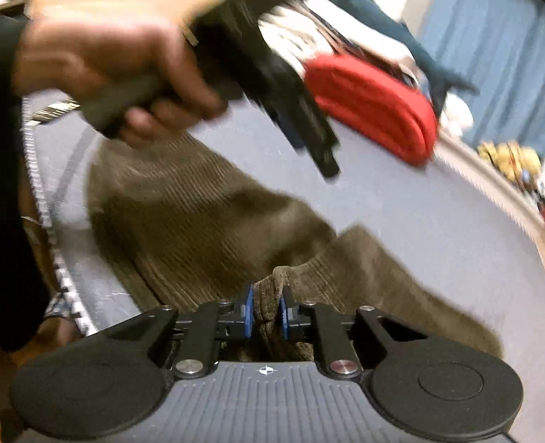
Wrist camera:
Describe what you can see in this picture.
A black gripper holds a fold of dark olive-grey fabric lying on a grey surface, with another dark gripper-like device blurred at the upper left and a red cushion-like object in the background.
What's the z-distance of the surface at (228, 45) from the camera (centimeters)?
14.0 cm.
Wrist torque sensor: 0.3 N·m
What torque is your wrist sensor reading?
0.3 N·m
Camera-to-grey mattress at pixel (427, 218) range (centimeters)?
55.4 cm.
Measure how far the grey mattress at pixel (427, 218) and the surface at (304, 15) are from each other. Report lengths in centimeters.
102.3 cm.
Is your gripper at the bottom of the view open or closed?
It is closed, pinching some fabric.
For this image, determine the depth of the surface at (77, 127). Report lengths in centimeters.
41.5 cm.
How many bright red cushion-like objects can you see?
There is one.
